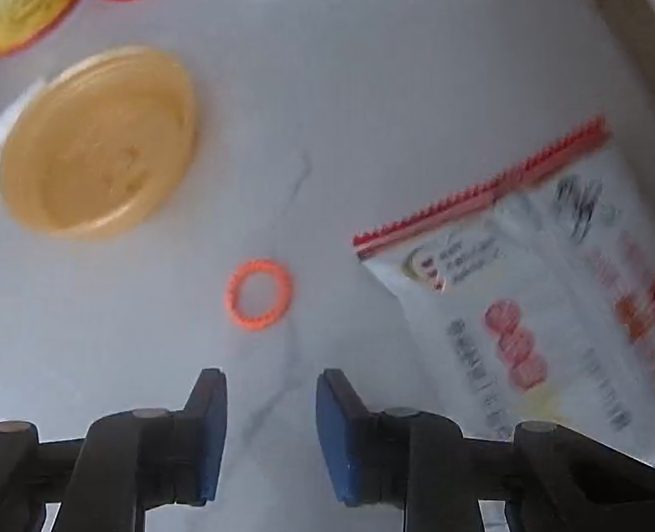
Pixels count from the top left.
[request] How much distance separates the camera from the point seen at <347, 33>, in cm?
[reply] 23.6
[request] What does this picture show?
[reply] A two-fingered gripper is over a pale marbled surface with an orange ring, a round yellowish dish-like object and a white packet with red edging on it.
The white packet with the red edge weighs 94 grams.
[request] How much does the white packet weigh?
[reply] 94 grams
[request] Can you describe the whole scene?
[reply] A pale surface with faint grey veins fills most of the view, and two dark gripper fingers with blue inner faces reach in from the bottom. A small orange ring lies near the middle, with a shallow, round, yellowish object at the upper left. On the right is a white plastic packet with a red serrated edge and printed writing.
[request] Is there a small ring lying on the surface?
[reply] Yes, there is.
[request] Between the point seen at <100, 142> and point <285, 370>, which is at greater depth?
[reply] point seen at <100, 142>
